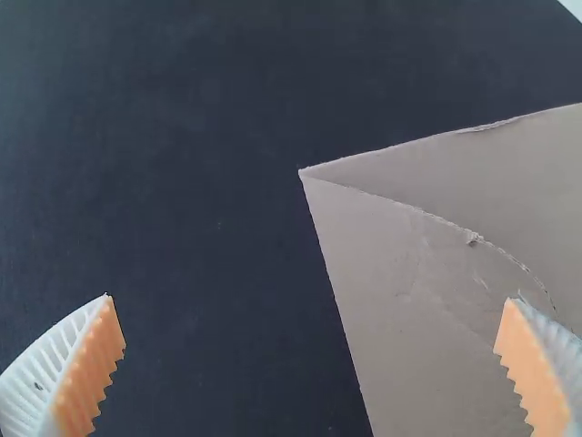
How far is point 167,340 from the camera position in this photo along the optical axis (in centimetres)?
28.8

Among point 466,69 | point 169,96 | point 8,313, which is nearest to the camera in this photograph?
point 8,313

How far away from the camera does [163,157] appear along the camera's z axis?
14.24 inches

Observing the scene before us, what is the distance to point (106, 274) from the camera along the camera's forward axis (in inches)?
12.05

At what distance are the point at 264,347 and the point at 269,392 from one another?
0.029 metres

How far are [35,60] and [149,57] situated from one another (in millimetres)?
137

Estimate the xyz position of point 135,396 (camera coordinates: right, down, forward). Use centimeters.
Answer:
(-10.5, 10.0, 26.6)

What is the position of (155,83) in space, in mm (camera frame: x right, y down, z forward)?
(-139, -127, 406)

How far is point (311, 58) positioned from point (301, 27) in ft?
0.172

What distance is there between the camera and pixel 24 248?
12.09 inches

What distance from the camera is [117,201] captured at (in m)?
0.337

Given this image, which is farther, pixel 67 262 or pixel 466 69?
pixel 466 69

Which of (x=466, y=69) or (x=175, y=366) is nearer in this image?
(x=175, y=366)

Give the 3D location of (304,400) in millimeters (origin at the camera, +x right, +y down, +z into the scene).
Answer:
(-5, 100, 278)

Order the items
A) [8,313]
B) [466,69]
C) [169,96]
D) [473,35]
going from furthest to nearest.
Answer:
[473,35], [466,69], [169,96], [8,313]

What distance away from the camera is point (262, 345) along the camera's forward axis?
0.293 meters

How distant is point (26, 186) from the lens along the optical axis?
33.6 centimetres

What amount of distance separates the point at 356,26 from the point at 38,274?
0.379 meters

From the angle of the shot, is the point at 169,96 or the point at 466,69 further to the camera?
the point at 466,69

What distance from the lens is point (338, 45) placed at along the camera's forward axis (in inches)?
17.92

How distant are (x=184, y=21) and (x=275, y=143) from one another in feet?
0.648

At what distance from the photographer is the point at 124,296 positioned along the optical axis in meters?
0.300

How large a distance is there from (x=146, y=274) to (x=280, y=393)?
4.54 inches
